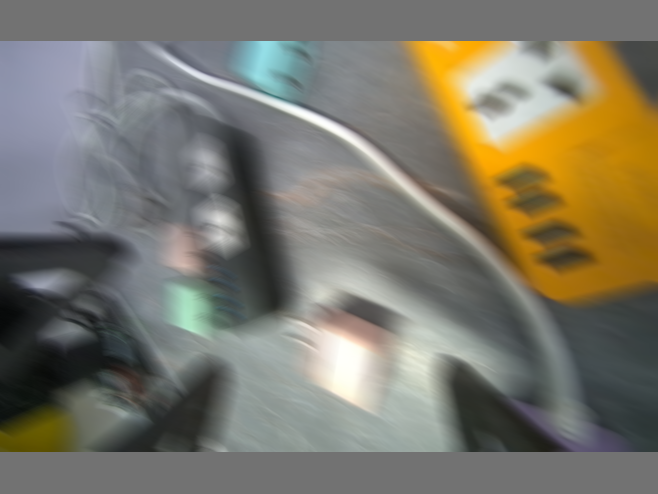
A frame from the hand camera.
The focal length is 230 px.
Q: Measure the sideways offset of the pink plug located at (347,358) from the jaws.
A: 10 mm right
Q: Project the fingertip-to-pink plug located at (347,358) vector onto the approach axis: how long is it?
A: 29 mm
